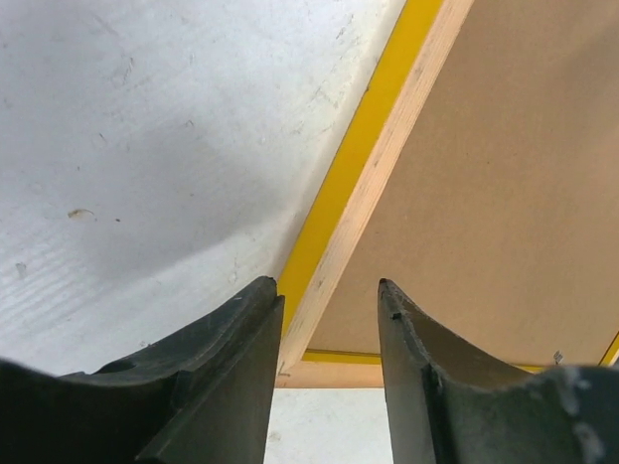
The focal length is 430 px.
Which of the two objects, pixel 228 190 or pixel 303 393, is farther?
pixel 303 393

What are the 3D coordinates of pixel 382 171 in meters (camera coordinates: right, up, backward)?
(0.030, 0.025, -0.173)

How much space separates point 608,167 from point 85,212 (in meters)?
0.32

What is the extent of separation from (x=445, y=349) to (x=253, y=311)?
0.05 m

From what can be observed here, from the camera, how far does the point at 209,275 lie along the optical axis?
0.17 m

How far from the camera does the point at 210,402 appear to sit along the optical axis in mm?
74

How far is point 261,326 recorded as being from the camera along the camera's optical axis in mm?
114

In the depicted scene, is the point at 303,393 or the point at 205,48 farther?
the point at 303,393

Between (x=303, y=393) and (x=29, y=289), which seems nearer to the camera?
(x=29, y=289)

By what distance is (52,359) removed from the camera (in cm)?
15.6

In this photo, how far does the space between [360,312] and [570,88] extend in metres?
0.17

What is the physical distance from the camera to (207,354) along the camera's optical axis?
3.21 inches

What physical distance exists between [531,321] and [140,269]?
28.7 centimetres

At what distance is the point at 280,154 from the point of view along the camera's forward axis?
0.552 ft

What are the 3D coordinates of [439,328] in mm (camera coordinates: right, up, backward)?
(29, -22, -95)

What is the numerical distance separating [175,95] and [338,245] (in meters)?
0.08

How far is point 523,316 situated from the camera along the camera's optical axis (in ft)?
1.01

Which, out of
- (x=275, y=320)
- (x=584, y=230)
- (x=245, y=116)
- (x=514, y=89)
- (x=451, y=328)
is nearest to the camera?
(x=275, y=320)

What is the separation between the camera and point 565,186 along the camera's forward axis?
0.875 ft

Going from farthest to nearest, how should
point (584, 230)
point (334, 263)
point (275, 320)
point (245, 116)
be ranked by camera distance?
point (584, 230) > point (334, 263) > point (245, 116) > point (275, 320)

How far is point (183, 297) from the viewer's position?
0.17 m

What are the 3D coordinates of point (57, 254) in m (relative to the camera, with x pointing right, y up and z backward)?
(-0.081, -0.007, -0.143)

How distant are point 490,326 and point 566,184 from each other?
0.11 m
